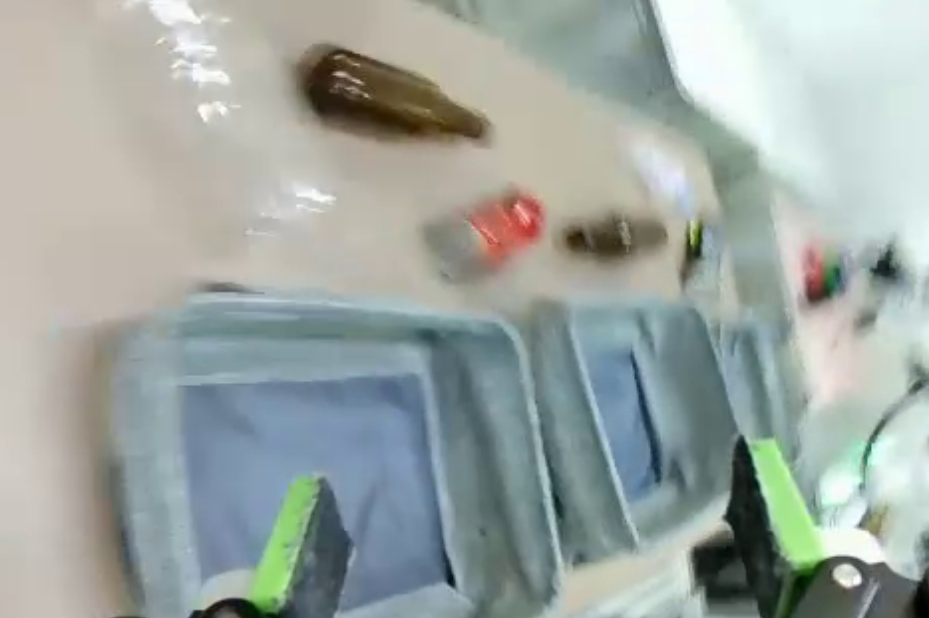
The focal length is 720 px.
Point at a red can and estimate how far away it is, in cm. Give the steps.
Position in the image: (474, 241)
Edge pixels: (477, 205), (502, 262)
Size in pixels = sqrt((502 - 477)^2 + (262 - 205)^2) = 62 px
Physical size: about 5.3 cm
Distance from the camera = focal length * physical size / size in pixels = 720 * 5.3 / 62 = 61.5 cm
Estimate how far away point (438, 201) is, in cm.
62.4
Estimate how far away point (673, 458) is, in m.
0.81
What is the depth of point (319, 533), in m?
0.12
